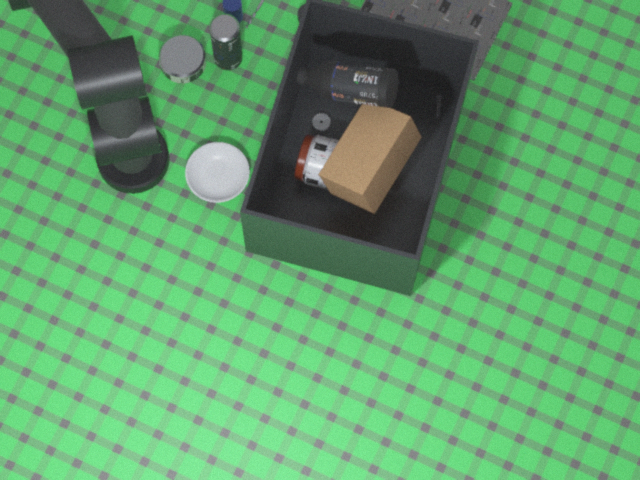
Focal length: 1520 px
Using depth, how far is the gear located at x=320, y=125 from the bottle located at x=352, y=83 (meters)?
0.22 m.

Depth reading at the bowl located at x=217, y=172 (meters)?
2.71 m.

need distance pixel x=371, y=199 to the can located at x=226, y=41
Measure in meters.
0.39 m.

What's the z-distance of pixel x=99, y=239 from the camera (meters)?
2.68 m.

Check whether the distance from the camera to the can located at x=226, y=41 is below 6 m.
Yes.

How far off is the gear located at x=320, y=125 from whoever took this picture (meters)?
2.73 m.

